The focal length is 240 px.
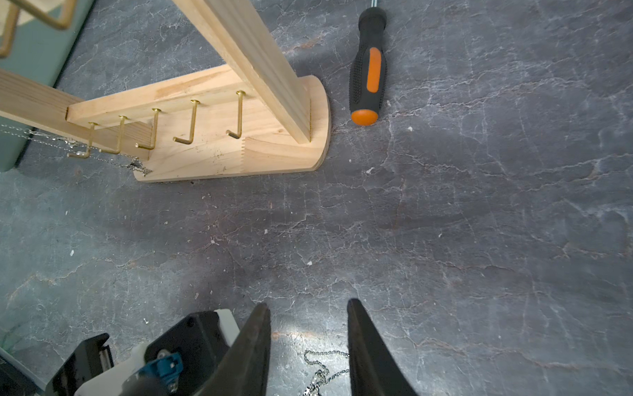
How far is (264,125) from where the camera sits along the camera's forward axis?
0.239 meters

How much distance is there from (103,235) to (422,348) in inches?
15.22

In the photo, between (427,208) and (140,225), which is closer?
(427,208)

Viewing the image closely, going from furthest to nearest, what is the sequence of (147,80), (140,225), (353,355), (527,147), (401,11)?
(147,80) > (140,225) > (401,11) > (527,147) > (353,355)

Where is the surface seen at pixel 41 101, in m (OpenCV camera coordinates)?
(-0.237, -0.077, 0.188)

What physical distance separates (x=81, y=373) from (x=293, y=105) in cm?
22.0

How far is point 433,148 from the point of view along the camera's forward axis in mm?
200

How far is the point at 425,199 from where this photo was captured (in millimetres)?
197

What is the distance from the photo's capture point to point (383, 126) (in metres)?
0.214

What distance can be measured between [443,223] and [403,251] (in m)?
0.037

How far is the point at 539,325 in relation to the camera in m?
0.168

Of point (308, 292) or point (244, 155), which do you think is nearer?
point (308, 292)

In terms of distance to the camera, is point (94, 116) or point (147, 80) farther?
point (147, 80)

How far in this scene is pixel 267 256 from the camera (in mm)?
231

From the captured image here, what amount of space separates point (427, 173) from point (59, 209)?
0.499 meters

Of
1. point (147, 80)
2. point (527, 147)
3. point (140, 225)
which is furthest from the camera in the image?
point (147, 80)

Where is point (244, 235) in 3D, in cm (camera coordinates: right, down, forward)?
(-7.6, 3.6, 24.1)

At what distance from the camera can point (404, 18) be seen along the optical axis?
22.1cm

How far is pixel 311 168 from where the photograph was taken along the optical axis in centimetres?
22.0

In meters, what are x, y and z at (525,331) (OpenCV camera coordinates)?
(0.142, 0.084, 0.169)

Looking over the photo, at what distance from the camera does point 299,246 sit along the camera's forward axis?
222mm

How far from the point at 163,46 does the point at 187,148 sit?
0.170 metres

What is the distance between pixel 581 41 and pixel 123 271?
48.9 cm
